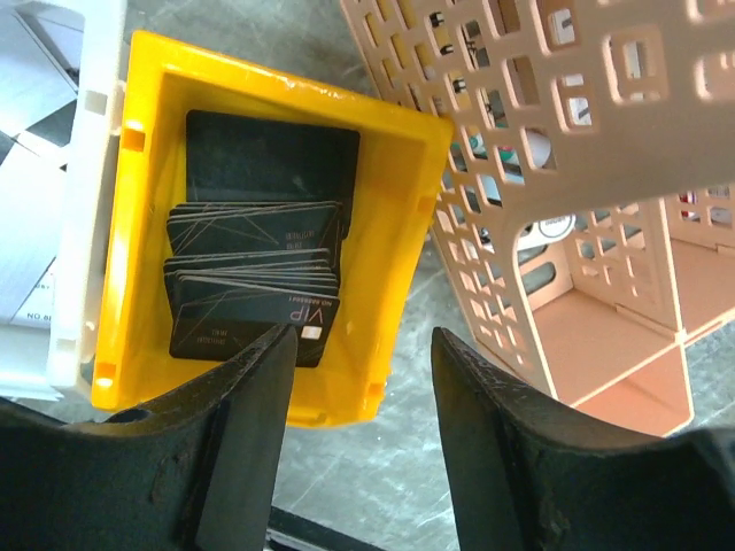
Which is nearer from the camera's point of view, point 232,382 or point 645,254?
point 232,382

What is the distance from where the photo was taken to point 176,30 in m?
0.209

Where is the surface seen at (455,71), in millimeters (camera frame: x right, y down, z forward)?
(33, -77, 167)

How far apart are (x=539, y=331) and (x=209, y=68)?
0.811 ft

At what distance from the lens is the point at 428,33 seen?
6.59 inches

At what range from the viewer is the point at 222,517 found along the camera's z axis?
8.2 cm

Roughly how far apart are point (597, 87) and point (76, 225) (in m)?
0.170

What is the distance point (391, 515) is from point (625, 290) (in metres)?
0.236

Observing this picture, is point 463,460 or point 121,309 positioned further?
point 121,309

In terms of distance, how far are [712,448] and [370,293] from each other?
184 millimetres

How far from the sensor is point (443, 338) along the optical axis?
132mm

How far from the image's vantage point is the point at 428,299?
29.2cm

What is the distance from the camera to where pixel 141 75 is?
0.483 feet

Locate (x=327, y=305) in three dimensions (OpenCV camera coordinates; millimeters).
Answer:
(-22, 16, 256)

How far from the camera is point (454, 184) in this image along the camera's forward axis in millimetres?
212

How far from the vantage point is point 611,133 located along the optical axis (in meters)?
0.116

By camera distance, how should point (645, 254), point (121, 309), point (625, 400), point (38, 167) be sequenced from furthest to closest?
1. point (625, 400)
2. point (645, 254)
3. point (38, 167)
4. point (121, 309)
